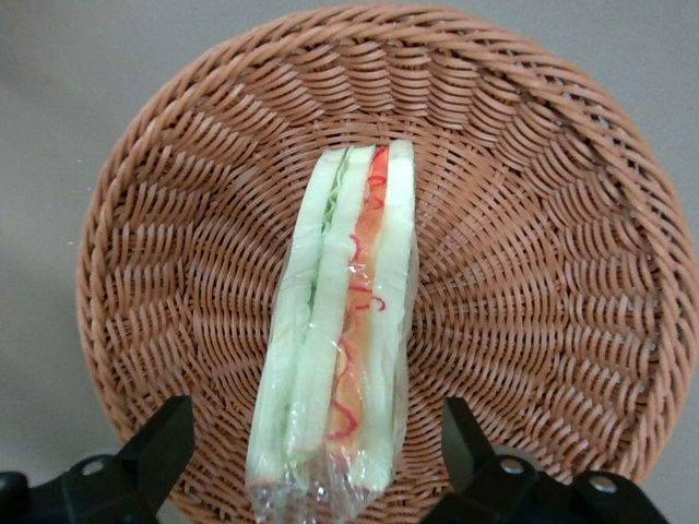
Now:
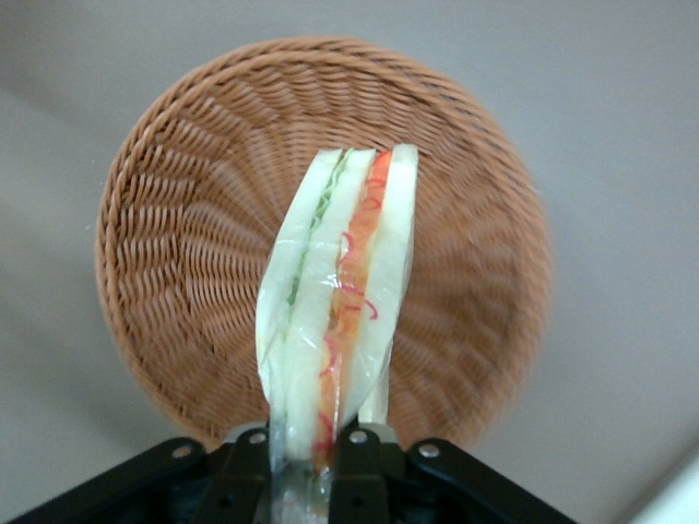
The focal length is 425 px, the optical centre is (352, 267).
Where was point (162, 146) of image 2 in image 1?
[170, 147]
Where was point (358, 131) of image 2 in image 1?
[429, 137]
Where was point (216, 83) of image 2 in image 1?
[249, 65]
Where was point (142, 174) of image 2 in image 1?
[143, 182]
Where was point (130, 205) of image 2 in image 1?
[125, 223]
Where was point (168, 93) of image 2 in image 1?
[182, 76]
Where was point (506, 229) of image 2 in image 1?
[633, 279]
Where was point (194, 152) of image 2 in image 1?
[213, 155]
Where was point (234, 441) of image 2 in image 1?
on the gripper
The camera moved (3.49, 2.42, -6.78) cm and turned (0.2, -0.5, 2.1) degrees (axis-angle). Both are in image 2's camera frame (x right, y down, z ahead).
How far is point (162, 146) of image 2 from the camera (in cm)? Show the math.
In image 1: (170, 147)
Lens distortion: small
Without the rotation = (170, 147) rotated by (-0.2, 0.5, -2.1) degrees = (170, 156)
Disparity in y = 156 - 146 = 10 px
Pixels from centre = 156 - 267 = -111 px
Depth = (focal length × move down - pixels from centre × move ahead) / disparity = (425 × 2.42 - (-111) × (-6.78)) / 10 = (1028.5 - 752.58) / 10 = 275.92 / 10 = 27.6 cm
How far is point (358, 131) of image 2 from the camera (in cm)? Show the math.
In image 1: (429, 137)
Lens distortion: small
Without the rotation = (429, 137) rotated by (-0.2, 0.5, -2.1) degrees = (428, 136)
Disparity in x = 428 - 358 = 70 px
Pixels from centre = 428 - 352 = 76 px
Depth = (focal length × move right - pixels from centre × move ahead) / disparity = (425 × 3.49 - 76 × (-6.78)) / 70 = (1483.25 - (-515.28)) / 70 = 1998.53 / 70 = 28.6 cm
